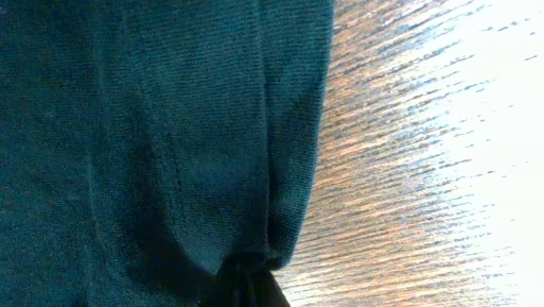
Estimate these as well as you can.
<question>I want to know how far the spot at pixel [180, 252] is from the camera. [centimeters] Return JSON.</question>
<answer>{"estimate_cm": 9.3}</answer>
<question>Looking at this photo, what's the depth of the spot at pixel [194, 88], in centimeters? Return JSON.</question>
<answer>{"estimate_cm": 6.9}</answer>
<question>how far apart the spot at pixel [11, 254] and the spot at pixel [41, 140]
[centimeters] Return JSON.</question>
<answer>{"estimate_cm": 5.1}</answer>
